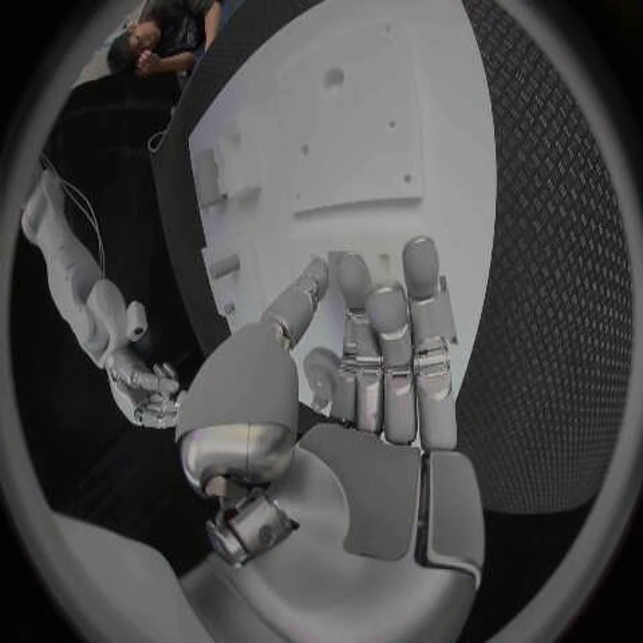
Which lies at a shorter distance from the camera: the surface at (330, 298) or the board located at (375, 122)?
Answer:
board located at (375, 122)
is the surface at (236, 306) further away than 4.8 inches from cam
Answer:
Yes.
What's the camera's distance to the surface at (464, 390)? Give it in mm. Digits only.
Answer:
141
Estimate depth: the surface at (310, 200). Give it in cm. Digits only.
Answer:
14.1
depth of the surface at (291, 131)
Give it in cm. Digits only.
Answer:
12.5
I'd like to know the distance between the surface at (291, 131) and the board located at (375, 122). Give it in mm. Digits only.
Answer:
74
